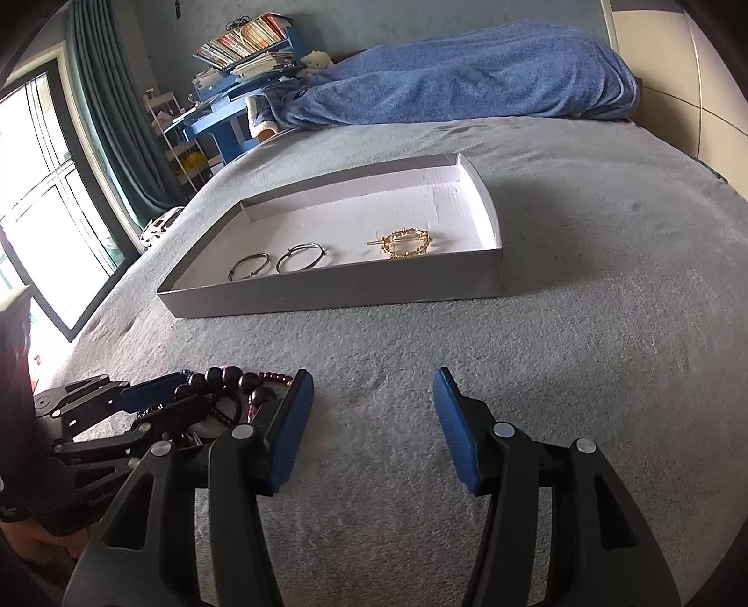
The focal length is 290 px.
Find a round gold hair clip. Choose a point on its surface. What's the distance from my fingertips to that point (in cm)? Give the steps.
Where the fingertips would meet: at (373, 385), depth ≈ 12.9 cm
Round gold hair clip: at (391, 241), depth ≈ 23.3 cm
Ahead = object depth - fingertip depth = 23.3 - 12.9 = 10.4 cm
Right of the fingertips ≈ 1.6 cm
Down from the fingertips ≈ -9.0 cm
Total distance = sqrt(ahead^2 + right^2 + down^2) = sqrt(10.4^2 + 1.6^2 + (-9.0)^2) = 13.8 cm
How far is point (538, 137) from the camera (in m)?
0.420
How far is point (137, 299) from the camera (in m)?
0.312
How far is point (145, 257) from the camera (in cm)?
40.1
